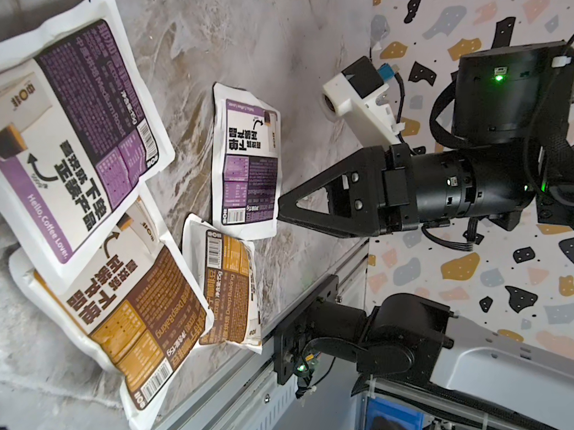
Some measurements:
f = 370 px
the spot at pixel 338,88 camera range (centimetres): 35.6
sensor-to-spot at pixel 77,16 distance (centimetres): 16.4
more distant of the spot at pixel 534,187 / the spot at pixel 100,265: spot at pixel 534,187
